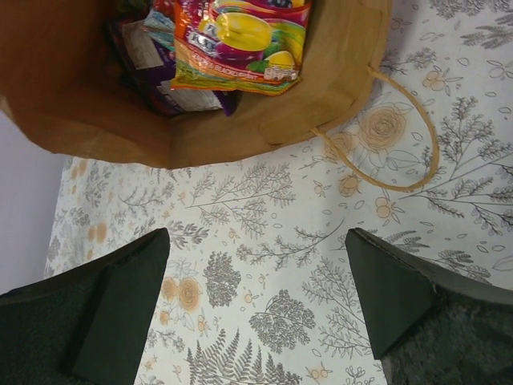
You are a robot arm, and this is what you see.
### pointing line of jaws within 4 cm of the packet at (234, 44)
Yes.

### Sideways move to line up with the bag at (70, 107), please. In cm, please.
Left: 16.8 cm.

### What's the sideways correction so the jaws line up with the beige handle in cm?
Right: 9.2 cm.

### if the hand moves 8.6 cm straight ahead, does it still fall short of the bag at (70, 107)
Yes.

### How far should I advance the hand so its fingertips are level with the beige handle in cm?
14.9 cm.

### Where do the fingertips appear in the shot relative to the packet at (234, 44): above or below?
Below.

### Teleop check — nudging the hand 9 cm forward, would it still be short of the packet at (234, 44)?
Yes.

